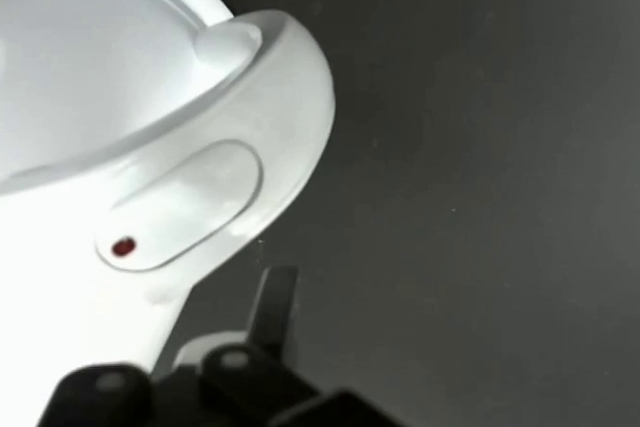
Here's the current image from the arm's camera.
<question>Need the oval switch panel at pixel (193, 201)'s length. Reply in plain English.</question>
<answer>Roughly 4.0 centimeters.</answer>
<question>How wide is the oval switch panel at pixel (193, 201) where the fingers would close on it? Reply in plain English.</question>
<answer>Around 1.7 centimeters across.</answer>
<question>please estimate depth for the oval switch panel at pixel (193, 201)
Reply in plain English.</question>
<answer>Roughly 15.3 centimeters from the viewpoint.</answer>
